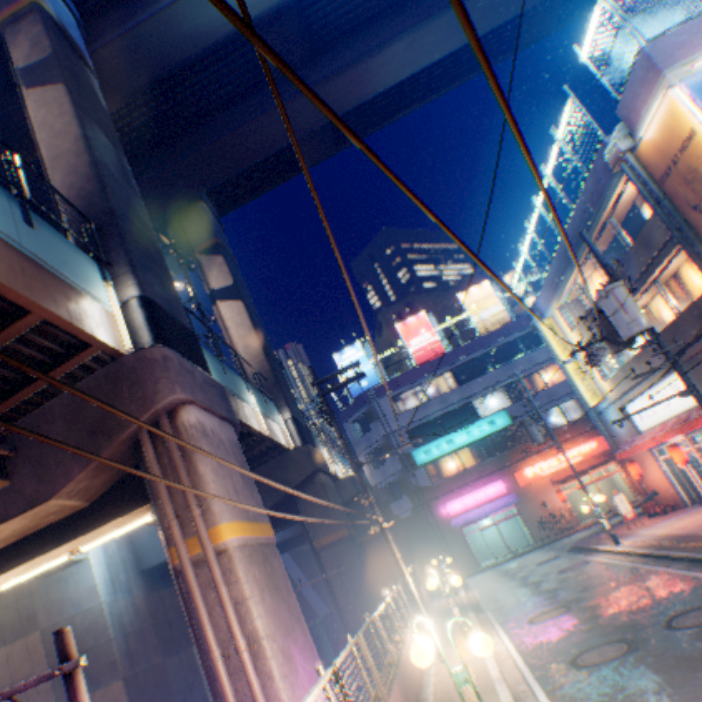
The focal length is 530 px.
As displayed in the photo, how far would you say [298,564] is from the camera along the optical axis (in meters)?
66.4

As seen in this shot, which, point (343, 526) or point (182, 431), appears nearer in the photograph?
point (182, 431)

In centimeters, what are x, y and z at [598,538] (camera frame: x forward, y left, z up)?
(2775, -1239, -969)

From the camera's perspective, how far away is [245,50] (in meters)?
25.4

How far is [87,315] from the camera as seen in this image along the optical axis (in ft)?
34.1

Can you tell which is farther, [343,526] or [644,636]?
[343,526]

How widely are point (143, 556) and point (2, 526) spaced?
14493 mm

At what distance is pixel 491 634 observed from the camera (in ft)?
55.0

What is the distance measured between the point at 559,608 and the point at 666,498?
13.7 m

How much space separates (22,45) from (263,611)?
56.6ft

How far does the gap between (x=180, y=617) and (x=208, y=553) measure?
1824 cm

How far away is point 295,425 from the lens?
82.6 ft

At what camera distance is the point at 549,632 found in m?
14.3

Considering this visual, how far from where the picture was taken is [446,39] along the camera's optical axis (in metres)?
28.6

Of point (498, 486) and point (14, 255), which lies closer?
point (14, 255)

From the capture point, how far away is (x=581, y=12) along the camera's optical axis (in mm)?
33916

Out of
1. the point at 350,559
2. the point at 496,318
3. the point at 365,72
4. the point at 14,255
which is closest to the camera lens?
the point at 14,255

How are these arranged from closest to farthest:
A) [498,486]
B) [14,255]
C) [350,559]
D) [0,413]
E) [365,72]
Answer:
1. [14,255]
2. [0,413]
3. [350,559]
4. [365,72]
5. [498,486]

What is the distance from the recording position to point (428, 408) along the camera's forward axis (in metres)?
42.9

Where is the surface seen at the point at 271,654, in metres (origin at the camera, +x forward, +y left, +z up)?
(9.48, 1.52, -5.81)

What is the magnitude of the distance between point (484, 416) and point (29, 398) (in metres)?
35.4

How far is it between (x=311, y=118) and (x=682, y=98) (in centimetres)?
1760

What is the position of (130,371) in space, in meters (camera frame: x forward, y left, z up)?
(11.07, 4.80, -0.49)
